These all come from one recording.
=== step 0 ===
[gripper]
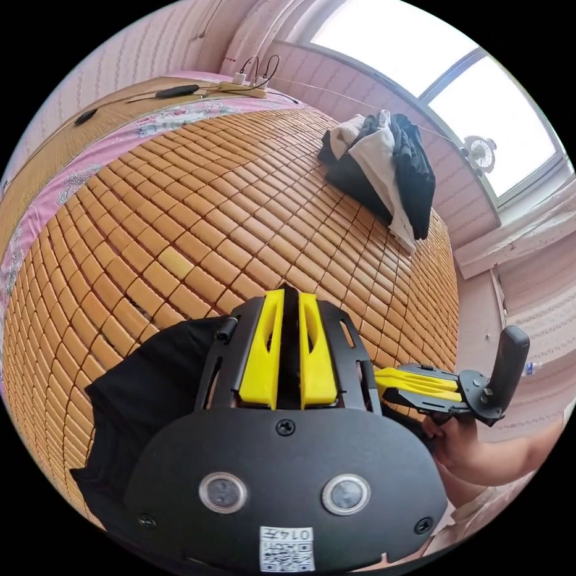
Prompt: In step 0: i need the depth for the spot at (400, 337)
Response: Roughly 9.9 inches.

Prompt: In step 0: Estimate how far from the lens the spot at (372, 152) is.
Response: It's 9.8 inches away.

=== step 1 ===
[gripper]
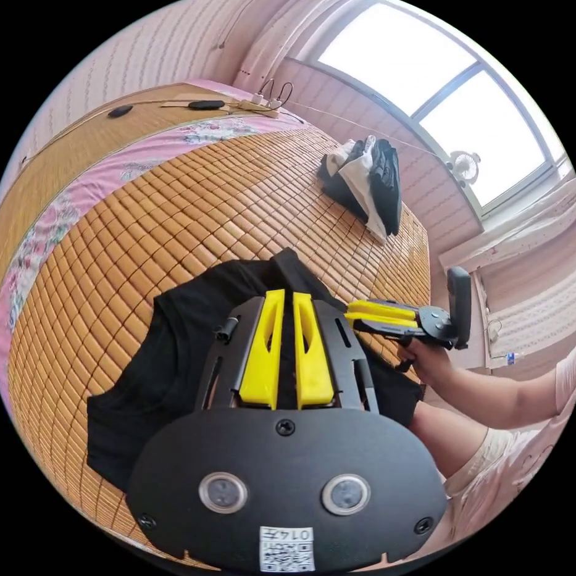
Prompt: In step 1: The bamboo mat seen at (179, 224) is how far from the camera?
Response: I'd estimate 10.4 inches.

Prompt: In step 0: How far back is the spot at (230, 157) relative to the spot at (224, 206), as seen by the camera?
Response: 1.6 inches behind.

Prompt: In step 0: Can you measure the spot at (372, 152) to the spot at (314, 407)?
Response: About 15.4 inches apart.

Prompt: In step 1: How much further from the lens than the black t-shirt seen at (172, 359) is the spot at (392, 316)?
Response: The spot at (392, 316) sits 1.9 inches further back.

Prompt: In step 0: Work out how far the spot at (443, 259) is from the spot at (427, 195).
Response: roughly 14.6 inches

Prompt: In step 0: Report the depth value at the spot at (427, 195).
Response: The depth is 9.9 inches.

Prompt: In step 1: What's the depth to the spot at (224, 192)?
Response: 12.9 inches, roughly.

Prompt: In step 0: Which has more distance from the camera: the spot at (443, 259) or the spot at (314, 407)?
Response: The spot at (443, 259) sits farther back.

